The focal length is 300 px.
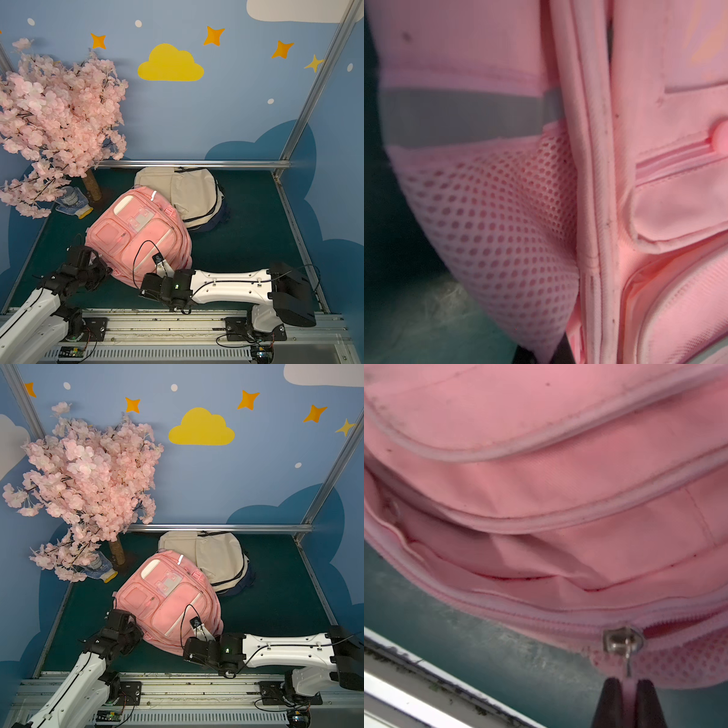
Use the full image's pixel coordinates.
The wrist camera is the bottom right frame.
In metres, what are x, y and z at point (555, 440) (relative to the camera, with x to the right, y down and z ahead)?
(0.004, -0.038, 0.114)

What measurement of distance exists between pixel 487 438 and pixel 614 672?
12.7 centimetres

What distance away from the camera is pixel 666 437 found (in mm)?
109

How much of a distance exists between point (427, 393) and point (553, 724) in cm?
17.0

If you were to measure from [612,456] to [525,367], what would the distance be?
44mm

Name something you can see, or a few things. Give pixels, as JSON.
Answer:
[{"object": "slider", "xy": [622, 641]}]

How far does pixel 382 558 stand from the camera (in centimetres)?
18.7

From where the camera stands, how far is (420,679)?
0.191 metres

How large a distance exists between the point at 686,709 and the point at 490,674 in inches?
4.72

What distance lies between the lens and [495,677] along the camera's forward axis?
0.606 ft

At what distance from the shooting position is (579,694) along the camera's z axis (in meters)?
0.178

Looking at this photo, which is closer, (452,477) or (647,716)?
(647,716)

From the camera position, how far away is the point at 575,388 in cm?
10.9

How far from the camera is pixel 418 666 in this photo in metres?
0.190

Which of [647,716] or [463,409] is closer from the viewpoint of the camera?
[647,716]

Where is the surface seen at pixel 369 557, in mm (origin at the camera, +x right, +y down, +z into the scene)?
(-92, 5, 188)

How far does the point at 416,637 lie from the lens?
7.43 inches

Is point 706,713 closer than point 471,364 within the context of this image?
No
